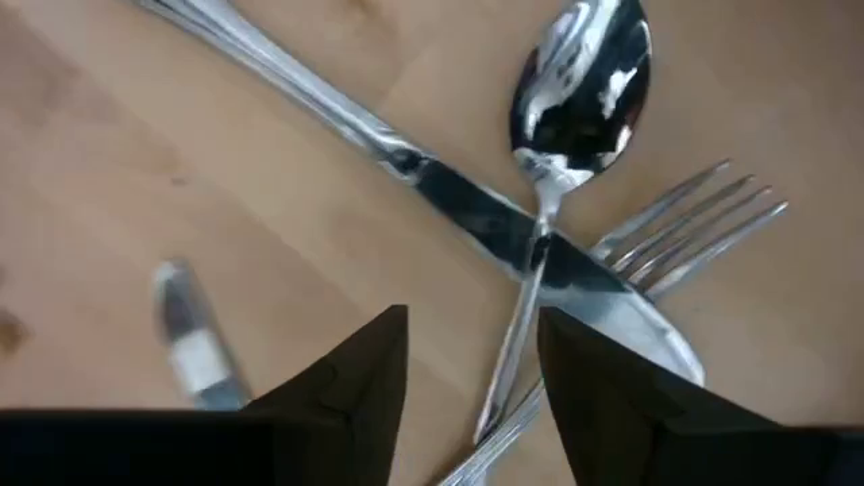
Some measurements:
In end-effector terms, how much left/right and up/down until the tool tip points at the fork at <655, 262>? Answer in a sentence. To center the fork at <655, 262> on the tool axis, the gripper moves 2.3 inches right and 0.1 inches up.
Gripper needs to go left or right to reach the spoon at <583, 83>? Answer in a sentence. The spoon at <583, 83> is positioned to the gripper's right.
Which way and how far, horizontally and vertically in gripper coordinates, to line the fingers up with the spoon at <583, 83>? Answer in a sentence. The sideways and vertical offset from the gripper's axis to the spoon at <583, 83> is 1.2 inches right and 2.2 inches up.
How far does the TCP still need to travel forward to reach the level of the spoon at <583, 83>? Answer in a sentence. The fingertips would come level with the spoon at <583, 83> after a forward move of 1.4 inches.
